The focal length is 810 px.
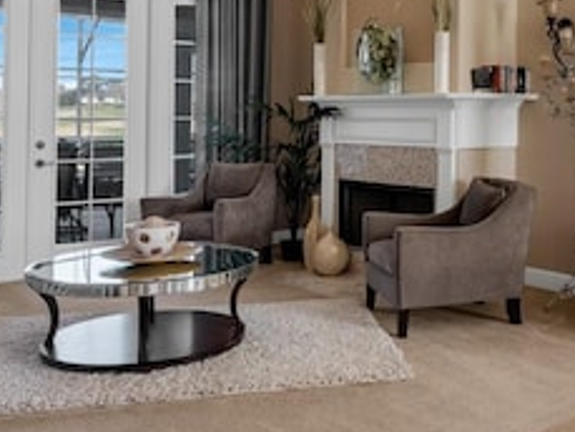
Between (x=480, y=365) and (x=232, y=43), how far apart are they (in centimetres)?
405

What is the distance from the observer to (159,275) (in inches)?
155

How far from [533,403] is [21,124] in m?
4.47

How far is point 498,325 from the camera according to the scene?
464 cm

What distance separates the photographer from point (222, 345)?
166 inches

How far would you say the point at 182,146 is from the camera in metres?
7.22

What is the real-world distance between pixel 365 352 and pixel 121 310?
1785 millimetres

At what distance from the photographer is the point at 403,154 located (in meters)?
5.82

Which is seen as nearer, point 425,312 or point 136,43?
point 425,312

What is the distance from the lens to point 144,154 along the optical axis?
6.98m

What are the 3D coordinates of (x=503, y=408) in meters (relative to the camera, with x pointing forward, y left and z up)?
(3.36, -0.90, -0.80)

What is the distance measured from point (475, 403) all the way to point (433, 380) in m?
0.33

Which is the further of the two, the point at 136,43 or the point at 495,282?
the point at 136,43

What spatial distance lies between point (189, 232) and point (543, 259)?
261cm

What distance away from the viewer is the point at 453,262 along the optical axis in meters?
4.46

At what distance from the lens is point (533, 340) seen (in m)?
4.32

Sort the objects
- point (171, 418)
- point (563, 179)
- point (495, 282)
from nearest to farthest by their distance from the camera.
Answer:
1. point (171, 418)
2. point (495, 282)
3. point (563, 179)

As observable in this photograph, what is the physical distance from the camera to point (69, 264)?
4241 mm

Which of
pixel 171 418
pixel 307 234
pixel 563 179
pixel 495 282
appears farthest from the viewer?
pixel 307 234

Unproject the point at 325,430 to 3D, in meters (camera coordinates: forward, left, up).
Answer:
(3.24, -0.16, -0.82)

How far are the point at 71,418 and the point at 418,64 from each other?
337 cm

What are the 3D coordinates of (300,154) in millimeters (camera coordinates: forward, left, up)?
(7105, -134, 536)

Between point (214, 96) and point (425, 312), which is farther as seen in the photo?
point (214, 96)
